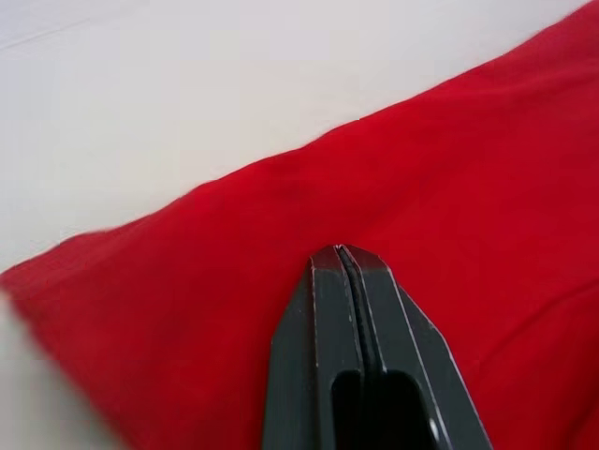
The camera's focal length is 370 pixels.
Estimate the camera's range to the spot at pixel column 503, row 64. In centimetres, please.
15.8
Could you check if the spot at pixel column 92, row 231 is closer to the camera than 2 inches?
Nope
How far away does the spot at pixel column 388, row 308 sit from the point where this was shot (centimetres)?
6.5
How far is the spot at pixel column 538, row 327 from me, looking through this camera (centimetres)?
9.0
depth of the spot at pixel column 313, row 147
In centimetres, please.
12.0
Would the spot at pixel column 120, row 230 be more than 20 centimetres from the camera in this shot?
Nope
